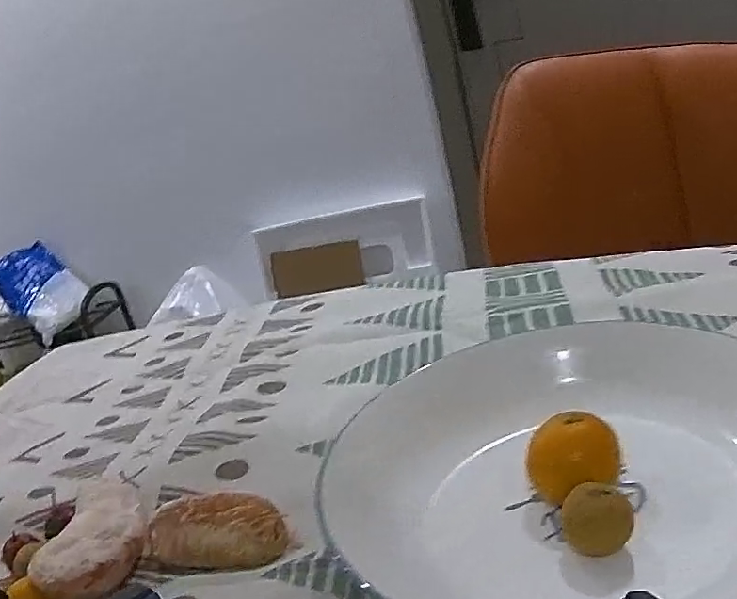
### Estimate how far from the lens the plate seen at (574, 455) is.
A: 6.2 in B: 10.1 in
B

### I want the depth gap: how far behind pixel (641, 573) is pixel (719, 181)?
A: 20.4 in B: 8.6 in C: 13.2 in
A

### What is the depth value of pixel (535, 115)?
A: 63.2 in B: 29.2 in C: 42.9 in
B

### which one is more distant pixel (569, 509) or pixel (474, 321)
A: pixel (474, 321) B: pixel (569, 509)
A

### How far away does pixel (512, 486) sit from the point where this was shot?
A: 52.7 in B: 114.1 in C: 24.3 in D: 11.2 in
D

